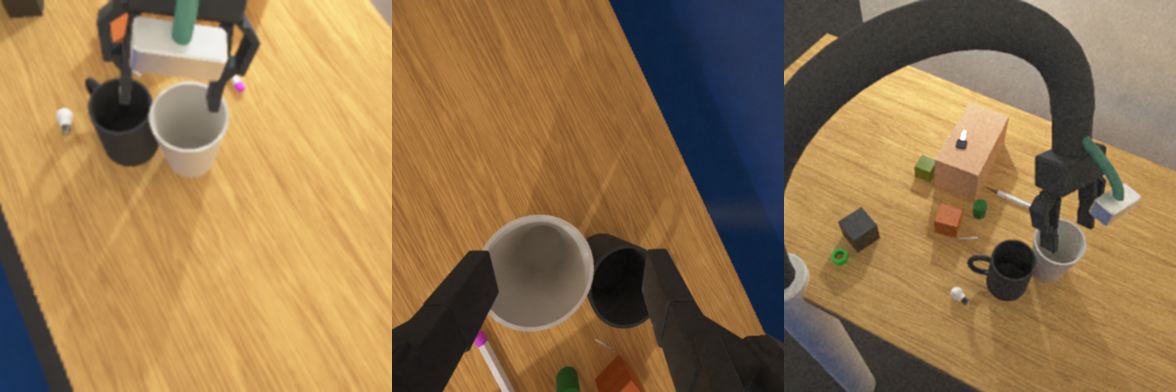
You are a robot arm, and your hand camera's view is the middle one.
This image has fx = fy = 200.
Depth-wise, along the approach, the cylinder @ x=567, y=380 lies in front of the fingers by 5 centimeters.
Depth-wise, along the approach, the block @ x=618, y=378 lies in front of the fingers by 5 centimeters.
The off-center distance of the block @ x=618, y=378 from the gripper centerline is 4 centimeters right.
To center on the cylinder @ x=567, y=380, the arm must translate left.
